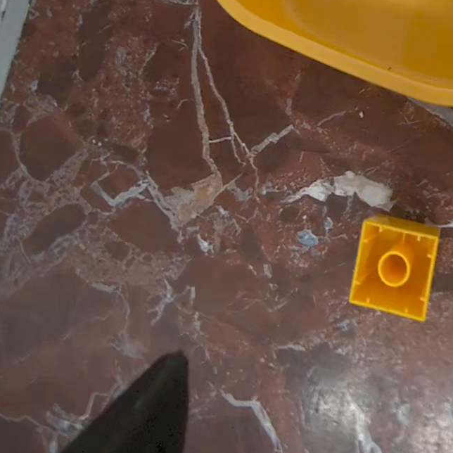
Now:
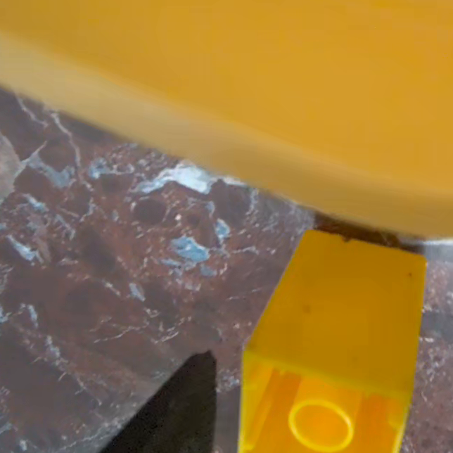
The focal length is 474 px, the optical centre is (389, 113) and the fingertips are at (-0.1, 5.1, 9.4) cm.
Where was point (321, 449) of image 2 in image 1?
[392, 284]
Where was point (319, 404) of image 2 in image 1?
[394, 254]
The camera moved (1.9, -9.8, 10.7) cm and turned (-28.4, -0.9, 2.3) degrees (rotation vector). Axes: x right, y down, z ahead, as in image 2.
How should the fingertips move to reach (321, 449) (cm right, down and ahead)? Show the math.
Match in image 1: (392, 284)
Lens distortion: small
With the camera's turn undone = (392, 284) rotated by (28.4, 0.9, -2.3) degrees = (401, 41)
Parallax in y = 41 - 449 = -408 px
Pixels from centre = 41 - 113 = -72 px
Depth = (focal length * move down - pixels from centre * move ahead) / parallax = (474 * (-9.8) - (-72) * 10.7) / (-408) = (-4645.2 - (-770.4)) / (-408) = -3874.8 / (-408) = 9.5 cm
Right of the camera ≈ -1.4 cm
Down from the camera ≈ 6.3 cm
Offset = (right, down, depth) - fingertips = (-1.4, 6.3, 9.5) - (-0.1, 5.1, 9.4) = (-1.3, 1.2, 0.1) cm
Between the fingers? maybe
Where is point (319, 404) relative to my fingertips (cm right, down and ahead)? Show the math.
Match in image 1: (394, 254)
Lens distortion: small
With the camera's turn undone = (394, 254) rotated by (28.4, 0.9, -2.3) degrees = (402, 13)
Parallax in y = 13 - 404 = -391 px
Pixels from centre = 13 - 113 = -100 px
Depth = (focal length * move down - pixels from centre * move ahead) / parallax = (474 * (-9.8) - (-100) * 10.7) / (-391) = (-4645.2 - (-1070)) / (-391) = -3575.2 / (-391) = 9.1 cm
Right of the camera ≈ -1.3 cm
Down from the camera ≈ 5.3 cm
Offset = (right, down, depth) - fingertips = (-1.3, 5.3, 9.1) - (-0.1, 5.1, 9.4) = (-1.2, 0.2, -0.3) cm
Between the fingers? yes
